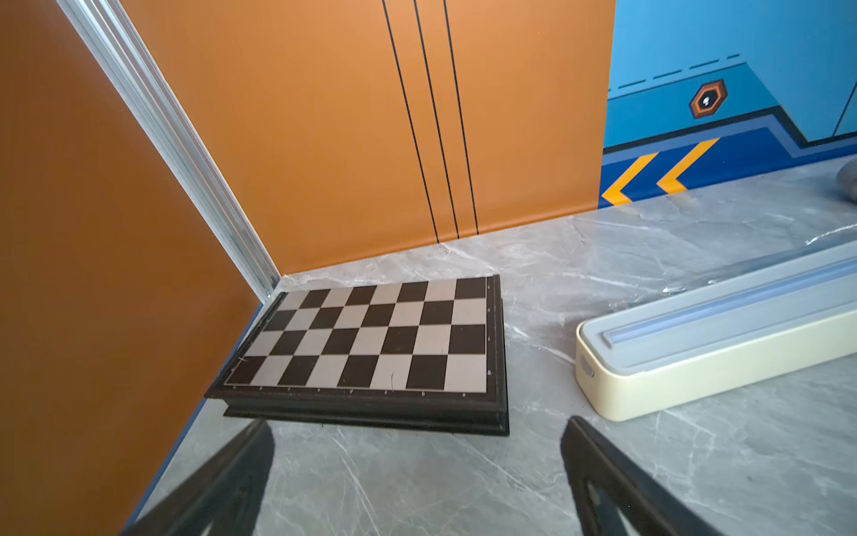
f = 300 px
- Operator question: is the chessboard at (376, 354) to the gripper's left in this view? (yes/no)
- yes
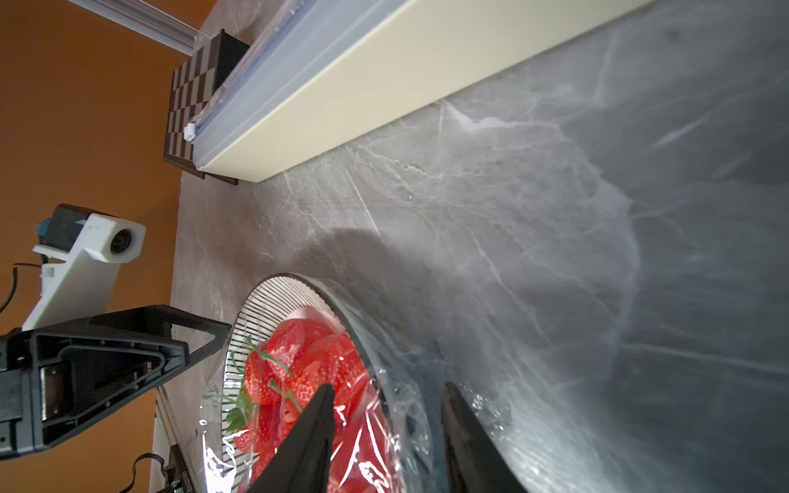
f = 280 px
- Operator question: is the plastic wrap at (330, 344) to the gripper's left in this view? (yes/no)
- yes
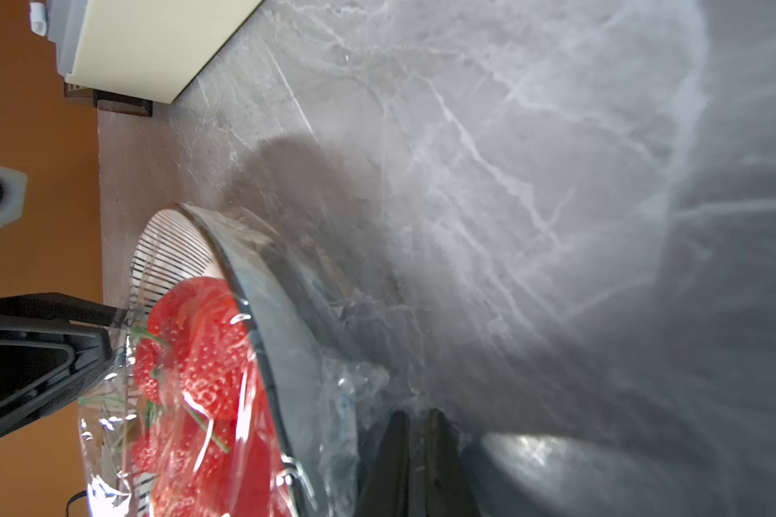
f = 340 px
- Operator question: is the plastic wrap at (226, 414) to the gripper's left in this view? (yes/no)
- yes
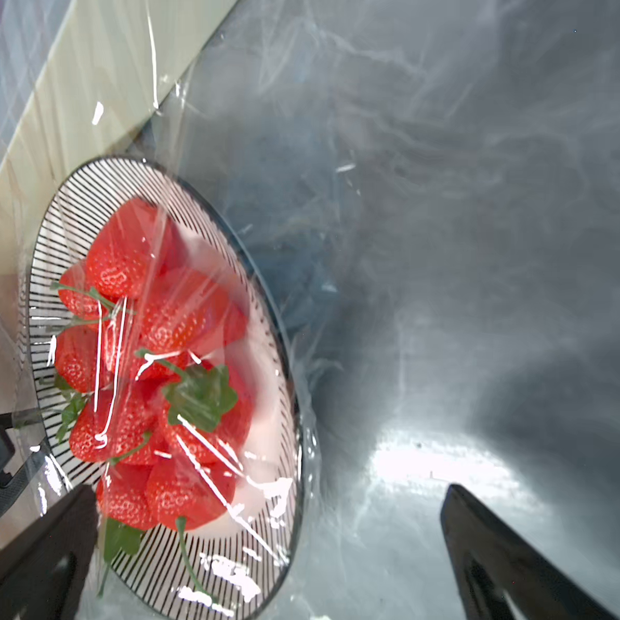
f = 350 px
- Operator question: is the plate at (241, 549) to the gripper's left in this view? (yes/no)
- yes
